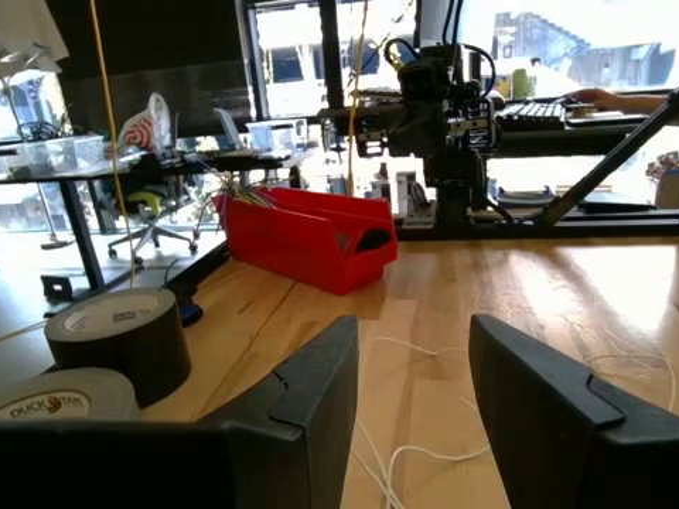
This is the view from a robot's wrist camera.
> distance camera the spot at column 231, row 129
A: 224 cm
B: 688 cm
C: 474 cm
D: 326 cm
D
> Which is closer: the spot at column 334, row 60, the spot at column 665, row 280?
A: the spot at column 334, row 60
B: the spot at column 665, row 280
B
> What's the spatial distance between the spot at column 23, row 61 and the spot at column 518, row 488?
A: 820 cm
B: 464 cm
B
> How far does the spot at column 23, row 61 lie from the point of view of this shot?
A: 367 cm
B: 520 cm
A
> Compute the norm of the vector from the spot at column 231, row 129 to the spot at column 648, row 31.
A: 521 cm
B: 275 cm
B
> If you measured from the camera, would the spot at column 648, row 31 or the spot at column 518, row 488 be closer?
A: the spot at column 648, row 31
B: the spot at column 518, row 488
B
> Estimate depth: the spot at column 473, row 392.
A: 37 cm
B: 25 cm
A
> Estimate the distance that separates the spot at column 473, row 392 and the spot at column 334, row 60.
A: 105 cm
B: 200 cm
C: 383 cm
A
